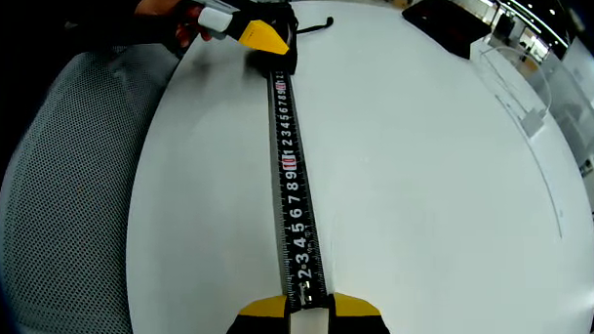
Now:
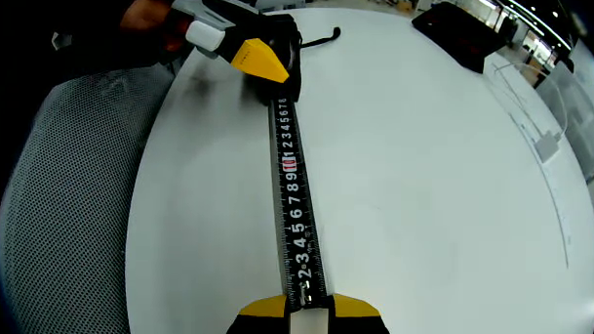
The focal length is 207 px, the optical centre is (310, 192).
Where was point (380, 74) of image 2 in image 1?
[370, 57]
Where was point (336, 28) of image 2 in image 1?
[330, 18]
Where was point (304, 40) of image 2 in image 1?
[300, 26]
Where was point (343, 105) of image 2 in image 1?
[335, 82]
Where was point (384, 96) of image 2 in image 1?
[373, 75]
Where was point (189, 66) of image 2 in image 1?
[192, 53]
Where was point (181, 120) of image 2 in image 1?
[186, 98]
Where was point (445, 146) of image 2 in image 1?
[430, 118]
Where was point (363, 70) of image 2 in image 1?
[354, 54]
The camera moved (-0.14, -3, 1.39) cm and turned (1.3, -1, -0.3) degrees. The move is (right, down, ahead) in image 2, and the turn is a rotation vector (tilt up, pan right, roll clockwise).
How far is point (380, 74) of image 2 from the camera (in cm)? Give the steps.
In image 1: (370, 57)
Lens distortion: too large to triangulate
Estimated depth: about 22.0 cm
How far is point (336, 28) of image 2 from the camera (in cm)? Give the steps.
In image 1: (330, 18)
Lens distortion: too large to triangulate
Estimated depth: about 29.3 cm
